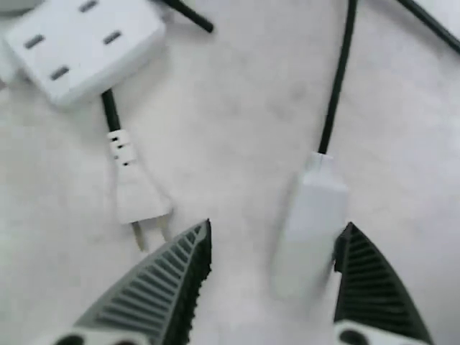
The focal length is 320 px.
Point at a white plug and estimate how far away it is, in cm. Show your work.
Location: (315, 221)
Endpoints: (291, 299), (333, 166)
Span in the image = √((333 − 291)² + (299 − 166)²) = 139 px
True span ≈ 6.6 cm
Depth = focal length × true span ÷ span in the image = 320 × 6.6 ÷ 139 = 15.2 cm
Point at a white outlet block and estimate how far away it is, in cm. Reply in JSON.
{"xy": [77, 47], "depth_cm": 11.1}
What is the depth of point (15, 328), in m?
0.171
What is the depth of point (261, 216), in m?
0.147
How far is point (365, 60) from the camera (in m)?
0.128
